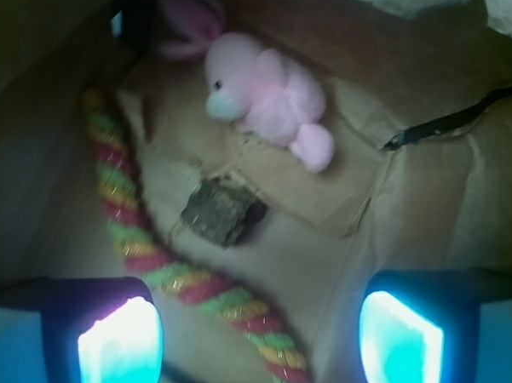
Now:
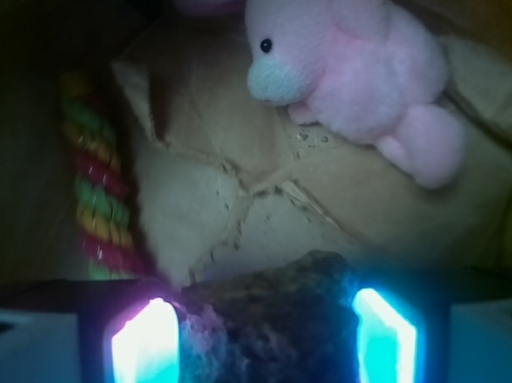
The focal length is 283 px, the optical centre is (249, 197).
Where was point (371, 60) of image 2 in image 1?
[277, 98]
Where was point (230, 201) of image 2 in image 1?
[196, 184]
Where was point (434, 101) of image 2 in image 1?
[314, 121]
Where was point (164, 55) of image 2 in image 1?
[150, 84]
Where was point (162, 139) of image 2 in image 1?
[149, 143]
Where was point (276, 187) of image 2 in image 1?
[226, 174]
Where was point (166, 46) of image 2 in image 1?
[151, 77]
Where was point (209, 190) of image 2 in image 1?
[182, 177]
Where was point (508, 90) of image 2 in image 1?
[370, 112]
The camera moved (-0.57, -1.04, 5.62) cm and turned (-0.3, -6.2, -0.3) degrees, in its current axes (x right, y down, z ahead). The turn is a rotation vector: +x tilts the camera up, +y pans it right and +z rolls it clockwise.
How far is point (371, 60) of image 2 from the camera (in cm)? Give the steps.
Same point in image 1: (277, 98)
Lens distortion: too large to triangulate
Estimated depth ≈ 7.5 cm
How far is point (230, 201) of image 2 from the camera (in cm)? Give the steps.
Same point in image 1: (196, 184)
Lens distortion: small
Corrected for the turn = (196, 184) rotated by (0.3, 6.2, 0.3) degrees = (227, 183)
Disparity in y = 183 − 201 = -18 px
Pixels from centre = 183 − 197 = -14 px
Depth = (focal length × move down − pixels from centre × move ahead) / disparity = (283 × (-1.04) − (-14) × 5.62) / (-18) = (-294.32 − (-78.68)) / (-18) = -215.64 / (-18) = 12.0 cm
